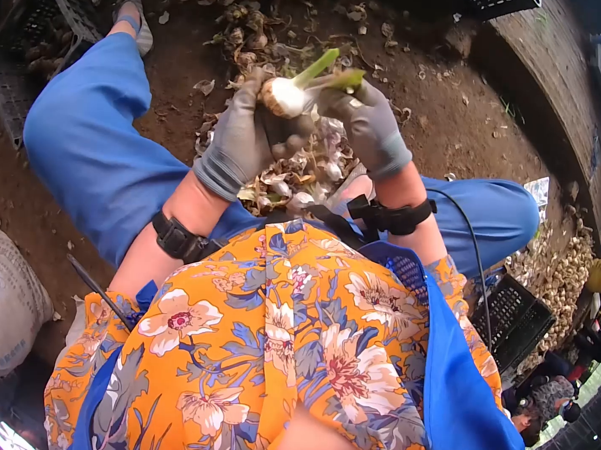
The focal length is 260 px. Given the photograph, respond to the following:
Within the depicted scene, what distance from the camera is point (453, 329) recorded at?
0.17m

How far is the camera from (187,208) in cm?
26.8

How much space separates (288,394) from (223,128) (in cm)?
24.7

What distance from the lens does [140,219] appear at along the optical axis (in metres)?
0.28

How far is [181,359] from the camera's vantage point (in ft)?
0.45

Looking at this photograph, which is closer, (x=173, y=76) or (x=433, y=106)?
(x=173, y=76)

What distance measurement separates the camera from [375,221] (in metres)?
0.34

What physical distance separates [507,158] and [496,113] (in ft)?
0.60

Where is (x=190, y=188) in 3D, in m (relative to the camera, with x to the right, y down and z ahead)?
(-0.122, -0.040, 0.268)

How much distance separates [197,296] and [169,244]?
126 millimetres

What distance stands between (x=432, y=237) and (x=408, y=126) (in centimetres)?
44.0

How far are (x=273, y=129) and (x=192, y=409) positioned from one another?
0.962 ft

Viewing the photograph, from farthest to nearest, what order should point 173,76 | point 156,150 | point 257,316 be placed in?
1. point 173,76
2. point 156,150
3. point 257,316

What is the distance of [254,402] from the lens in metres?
0.13

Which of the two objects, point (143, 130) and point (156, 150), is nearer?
point (156, 150)

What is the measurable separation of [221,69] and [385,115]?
1.469 ft

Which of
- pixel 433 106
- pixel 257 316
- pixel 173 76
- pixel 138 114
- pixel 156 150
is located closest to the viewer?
pixel 257 316

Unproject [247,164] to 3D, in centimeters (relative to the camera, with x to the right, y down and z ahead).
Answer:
(-5.9, -6.6, 27.9)

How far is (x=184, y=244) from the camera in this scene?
0.895 feet

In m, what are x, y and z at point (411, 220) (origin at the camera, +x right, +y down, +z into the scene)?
(0.135, -0.005, 0.297)

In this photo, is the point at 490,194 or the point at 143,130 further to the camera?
the point at 143,130

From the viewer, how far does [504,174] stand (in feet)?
2.40

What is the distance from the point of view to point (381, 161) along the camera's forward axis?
0.28 m
